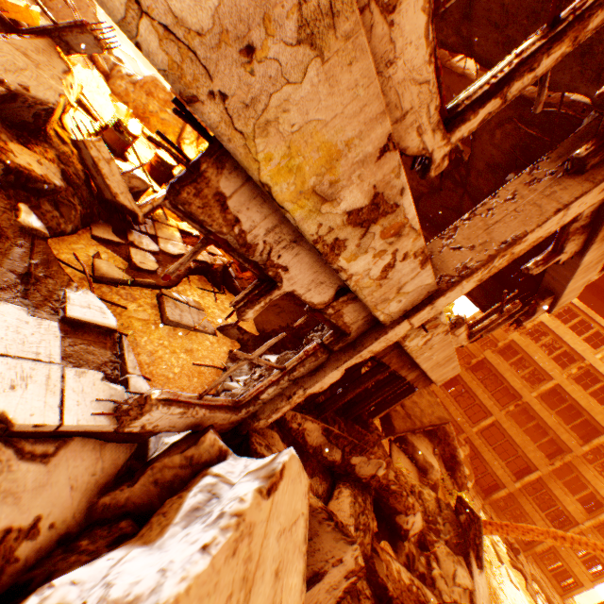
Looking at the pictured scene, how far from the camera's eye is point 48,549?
2.22 metres

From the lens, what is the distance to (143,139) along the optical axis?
10078mm

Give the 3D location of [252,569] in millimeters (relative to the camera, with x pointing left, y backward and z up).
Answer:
(344, -2096, -1857)

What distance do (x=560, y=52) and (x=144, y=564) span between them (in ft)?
13.2

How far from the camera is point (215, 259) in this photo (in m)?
6.81

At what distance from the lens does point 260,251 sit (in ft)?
6.15

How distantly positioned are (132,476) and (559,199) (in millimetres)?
4871

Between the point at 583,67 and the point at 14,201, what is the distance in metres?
6.79

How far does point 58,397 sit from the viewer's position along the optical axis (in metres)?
2.41

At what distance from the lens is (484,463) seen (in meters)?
27.1

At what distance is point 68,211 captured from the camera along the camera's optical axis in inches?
180

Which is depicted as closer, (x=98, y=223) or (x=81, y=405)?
(x=81, y=405)

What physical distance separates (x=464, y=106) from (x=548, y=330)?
3474 cm

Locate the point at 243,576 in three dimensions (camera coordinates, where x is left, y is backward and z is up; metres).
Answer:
(0.40, -2.03, -1.84)

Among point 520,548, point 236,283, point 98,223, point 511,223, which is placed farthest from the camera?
point 520,548

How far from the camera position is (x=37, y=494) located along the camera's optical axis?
7.30ft

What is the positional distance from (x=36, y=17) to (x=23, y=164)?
204 inches

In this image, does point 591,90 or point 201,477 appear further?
point 591,90

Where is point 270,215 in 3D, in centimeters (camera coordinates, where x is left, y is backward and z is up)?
(18, -170, 49)

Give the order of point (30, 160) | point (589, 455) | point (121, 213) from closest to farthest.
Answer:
point (30, 160), point (121, 213), point (589, 455)

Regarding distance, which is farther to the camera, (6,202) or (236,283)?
(236,283)

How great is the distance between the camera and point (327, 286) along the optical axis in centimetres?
245

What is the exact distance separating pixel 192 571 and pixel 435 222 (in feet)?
31.6
